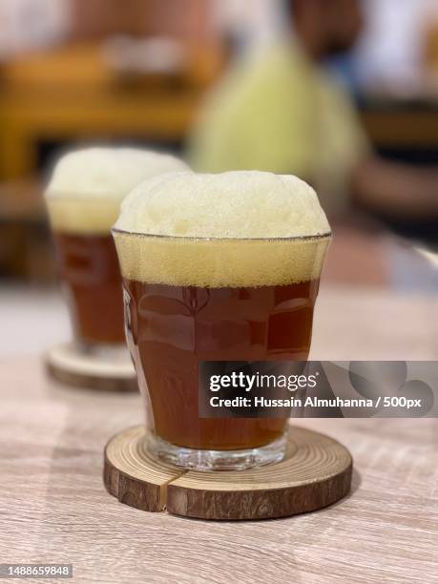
farthest of the foam on second glass seen at (99, 185) and the round wooden coaster seen at (230, 489): the foam on second glass
the glass cup seen at (214, 328) width (real): 9.3 cm
estimated 3D distance, the foam on second glass seen at (99, 185) to the glass cup seen at (214, 328): 18.2 cm
the glass rim seen at (221, 239) length: 8.7 cm
est. length of the thick foam head seen at (221, 230): 8.4 cm
the round wooden coaster seen at (230, 489) long side: 9.8 cm
